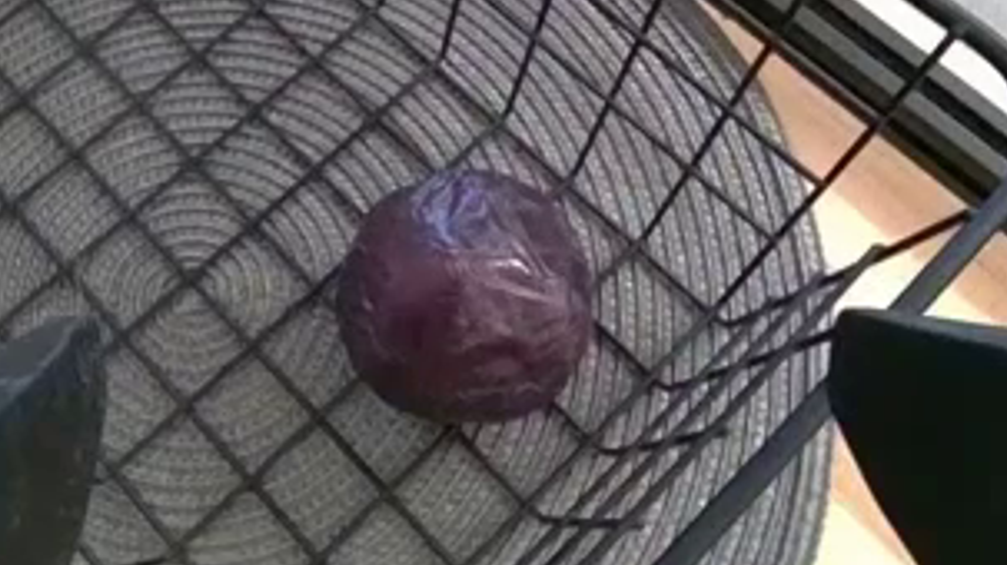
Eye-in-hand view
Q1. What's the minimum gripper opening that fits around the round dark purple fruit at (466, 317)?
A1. 6.4 centimeters

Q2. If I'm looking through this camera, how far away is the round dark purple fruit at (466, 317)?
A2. 25.7 centimeters

